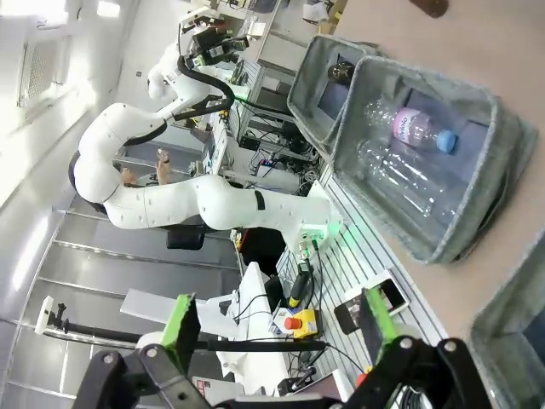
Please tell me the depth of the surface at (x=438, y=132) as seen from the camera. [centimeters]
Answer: 40 centimetres.
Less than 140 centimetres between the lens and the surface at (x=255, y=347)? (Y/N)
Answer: Y.
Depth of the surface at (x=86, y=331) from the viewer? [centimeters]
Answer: 46 centimetres.
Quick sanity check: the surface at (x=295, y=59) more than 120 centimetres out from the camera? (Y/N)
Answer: Y.
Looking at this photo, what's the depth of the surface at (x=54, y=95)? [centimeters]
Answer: 242 centimetres.
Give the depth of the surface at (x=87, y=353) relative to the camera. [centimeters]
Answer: 247 centimetres.
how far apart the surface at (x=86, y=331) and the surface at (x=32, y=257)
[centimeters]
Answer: 307 centimetres.
